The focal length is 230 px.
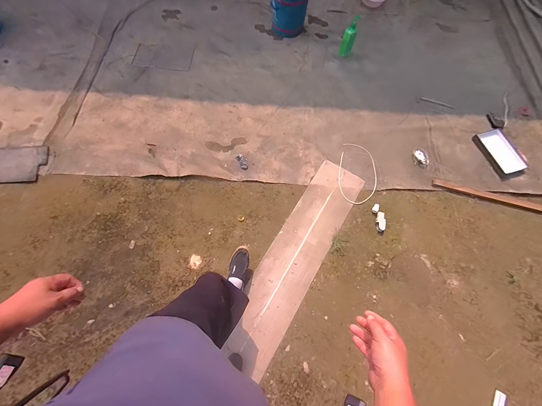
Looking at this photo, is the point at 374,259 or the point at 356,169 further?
the point at 356,169

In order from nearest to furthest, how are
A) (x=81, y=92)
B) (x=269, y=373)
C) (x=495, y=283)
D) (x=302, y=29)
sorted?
(x=269, y=373)
(x=495, y=283)
(x=81, y=92)
(x=302, y=29)

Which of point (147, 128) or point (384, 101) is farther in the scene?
point (384, 101)

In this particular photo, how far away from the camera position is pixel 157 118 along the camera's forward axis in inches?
59.48

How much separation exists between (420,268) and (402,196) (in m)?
0.428

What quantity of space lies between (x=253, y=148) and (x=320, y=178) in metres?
0.469

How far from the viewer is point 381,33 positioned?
181.6cm

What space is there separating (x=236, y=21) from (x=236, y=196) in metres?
1.455

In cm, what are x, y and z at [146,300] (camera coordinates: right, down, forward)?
(-63.4, 49.7, 117.8)

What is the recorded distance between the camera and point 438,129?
158.7 cm

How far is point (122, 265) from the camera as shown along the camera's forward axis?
1.231 m

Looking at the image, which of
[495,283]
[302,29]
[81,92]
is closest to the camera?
[495,283]

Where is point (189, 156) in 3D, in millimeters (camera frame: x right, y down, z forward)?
(-510, -294, 1456)

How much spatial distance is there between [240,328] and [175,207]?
29.40 inches

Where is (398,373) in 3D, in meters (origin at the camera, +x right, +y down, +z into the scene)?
(0.200, 0.267, 0.362)

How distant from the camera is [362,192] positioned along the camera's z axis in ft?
4.679

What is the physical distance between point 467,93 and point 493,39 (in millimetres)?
733

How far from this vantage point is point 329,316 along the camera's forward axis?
3.859 feet

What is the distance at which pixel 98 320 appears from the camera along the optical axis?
1136mm

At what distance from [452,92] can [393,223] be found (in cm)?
110.0

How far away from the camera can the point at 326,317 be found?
3.857ft

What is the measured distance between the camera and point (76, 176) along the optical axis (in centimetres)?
139.3

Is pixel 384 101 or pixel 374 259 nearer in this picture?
pixel 374 259
